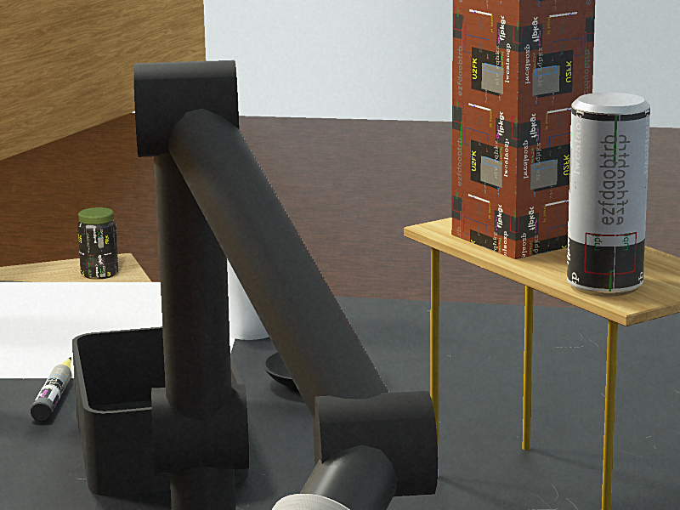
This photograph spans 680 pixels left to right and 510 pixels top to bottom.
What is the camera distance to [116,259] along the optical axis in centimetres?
297.7

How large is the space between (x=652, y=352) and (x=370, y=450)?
29.50 inches

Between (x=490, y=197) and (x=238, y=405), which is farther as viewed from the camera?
(x=490, y=197)

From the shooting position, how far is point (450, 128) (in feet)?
19.95

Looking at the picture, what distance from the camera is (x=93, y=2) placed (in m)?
6.11

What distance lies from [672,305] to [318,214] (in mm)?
3900

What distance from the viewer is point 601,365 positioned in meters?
1.62

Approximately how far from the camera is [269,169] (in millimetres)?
5560

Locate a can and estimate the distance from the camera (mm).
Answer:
[608, 193], 1145 mm

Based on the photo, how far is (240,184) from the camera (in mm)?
1061

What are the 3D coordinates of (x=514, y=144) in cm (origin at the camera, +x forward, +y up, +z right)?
(123.0, 8.1, 12.7)

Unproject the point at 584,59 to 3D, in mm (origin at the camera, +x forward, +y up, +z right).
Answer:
(1243, 144, 179)

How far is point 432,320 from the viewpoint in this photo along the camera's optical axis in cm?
134.5

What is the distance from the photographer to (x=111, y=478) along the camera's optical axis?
53.39 inches

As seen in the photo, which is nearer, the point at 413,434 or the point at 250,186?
the point at 413,434

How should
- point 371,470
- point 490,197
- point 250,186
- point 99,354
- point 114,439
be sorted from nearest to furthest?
point 371,470 < point 250,186 < point 490,197 < point 114,439 < point 99,354

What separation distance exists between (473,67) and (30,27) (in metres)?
4.73

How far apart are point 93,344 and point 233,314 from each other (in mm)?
211
